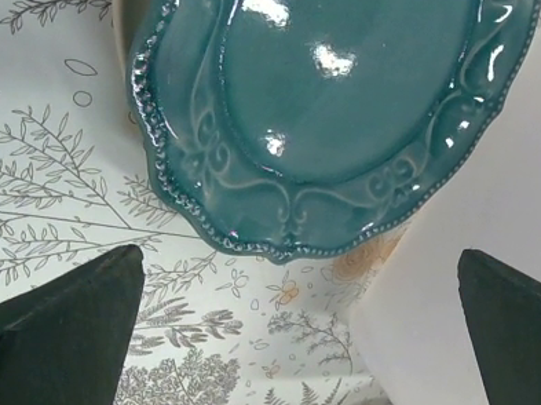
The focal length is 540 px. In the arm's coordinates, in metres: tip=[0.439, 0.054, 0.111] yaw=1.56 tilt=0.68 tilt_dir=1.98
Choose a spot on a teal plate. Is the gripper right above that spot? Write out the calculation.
Teal plate: pixel (335, 36)
Spot straight below the gripper: (192, 158)
Offset right in the image ~ 0.071 m
Offset up in the image ~ 0.028 m
Image right, in the arm's axes = (cos(yaw), sin(yaw)) = (cos(1.56), sin(1.56)) = (0.011, 1.000)
Image up, in the arm's axes = (-sin(yaw), cos(yaw)) = (-1.000, 0.011)
Move = offset right * image right + offset up * image up = 0.071 * (0.011, 1.000) + 0.028 * (-1.000, 0.011) = (-0.027, 0.071) m
Target = tip + move = (0.439, 0.054) + (-0.027, 0.071) = (0.412, 0.125) m
Length of the move = sqrt((-0.027)**2 + 0.071**2) = 0.076 m
Lined up (within 0.02 m)? 0.076 >= 0.02, so no
